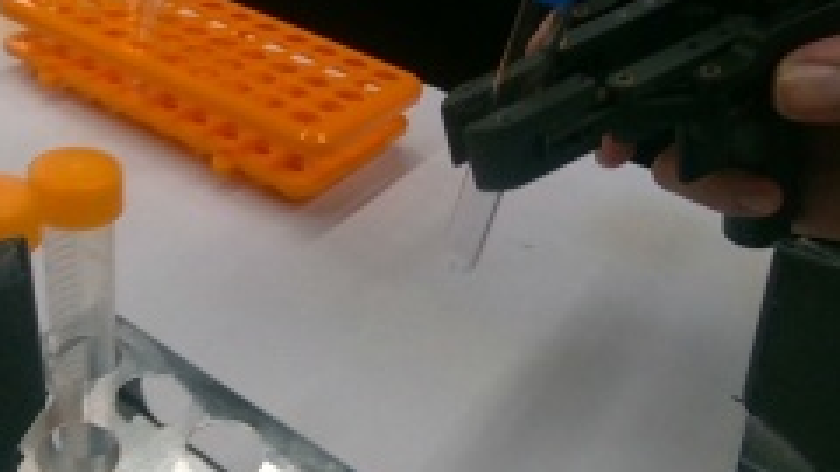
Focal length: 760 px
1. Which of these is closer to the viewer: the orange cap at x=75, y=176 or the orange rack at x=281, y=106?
The orange cap
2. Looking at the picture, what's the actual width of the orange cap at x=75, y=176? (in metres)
About 0.019 m
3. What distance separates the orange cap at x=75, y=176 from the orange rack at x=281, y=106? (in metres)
About 0.247 m
